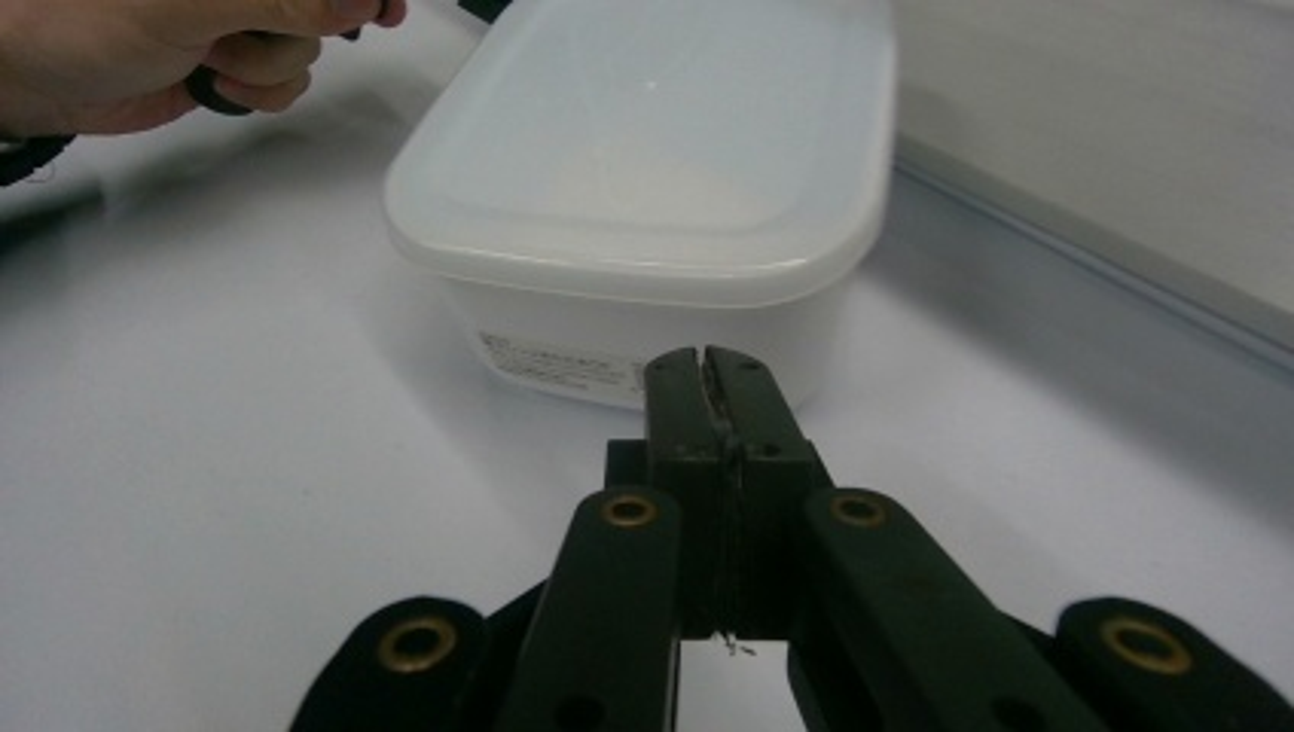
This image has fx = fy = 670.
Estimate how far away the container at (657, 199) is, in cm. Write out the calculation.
True span ≈ 10.6 cm
Edges: (386, 205), (883, 205)
Span in the image = 883 − 386 = 497 px
Distance from the camera = focal length × true span ÷ span in the image = 670 × 10.6 ÷ 497 = 14.3 cm
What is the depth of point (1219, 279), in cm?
16.4
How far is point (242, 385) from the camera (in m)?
0.210
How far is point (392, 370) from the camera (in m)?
0.205
